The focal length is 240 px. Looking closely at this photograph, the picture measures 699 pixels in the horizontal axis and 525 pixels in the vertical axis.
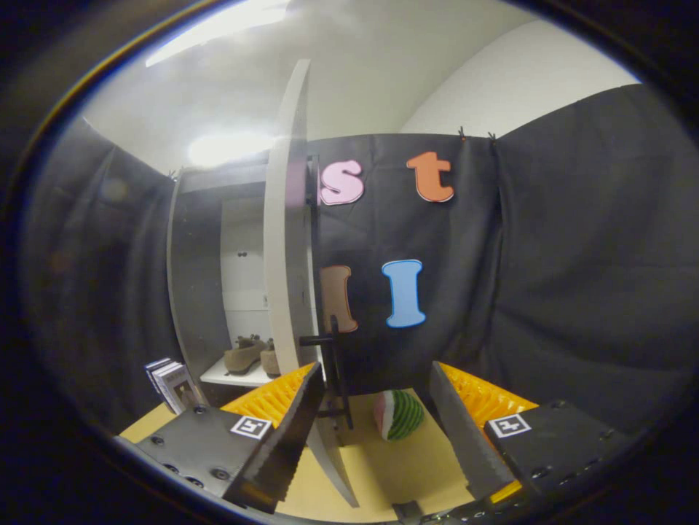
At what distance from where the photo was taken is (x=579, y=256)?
426 millimetres

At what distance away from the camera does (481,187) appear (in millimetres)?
783

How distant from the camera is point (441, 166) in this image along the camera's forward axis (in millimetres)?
826

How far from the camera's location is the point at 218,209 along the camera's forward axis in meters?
0.749

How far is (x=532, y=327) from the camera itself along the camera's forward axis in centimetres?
58.4

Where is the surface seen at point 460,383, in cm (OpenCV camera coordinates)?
(6.0, 7.9, 10.8)

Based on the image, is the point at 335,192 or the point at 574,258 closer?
the point at 574,258

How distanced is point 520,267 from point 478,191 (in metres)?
0.368

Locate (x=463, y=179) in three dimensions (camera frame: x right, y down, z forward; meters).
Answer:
(0.433, -0.384, 0.808)

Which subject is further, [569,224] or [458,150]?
[458,150]

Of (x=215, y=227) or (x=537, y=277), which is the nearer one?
(x=537, y=277)

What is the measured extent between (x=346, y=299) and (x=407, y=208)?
44.6 centimetres

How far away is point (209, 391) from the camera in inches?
19.12

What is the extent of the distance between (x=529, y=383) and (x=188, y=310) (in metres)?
1.085

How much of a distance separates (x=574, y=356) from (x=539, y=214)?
1.744 feet

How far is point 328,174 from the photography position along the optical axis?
2.883 ft

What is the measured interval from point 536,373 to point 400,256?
0.693 metres

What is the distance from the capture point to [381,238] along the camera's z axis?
0.855 metres

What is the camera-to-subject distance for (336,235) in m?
0.871

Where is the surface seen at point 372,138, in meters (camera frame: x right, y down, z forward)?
(0.075, -0.590, 0.868)

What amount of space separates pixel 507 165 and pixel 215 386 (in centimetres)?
133.2
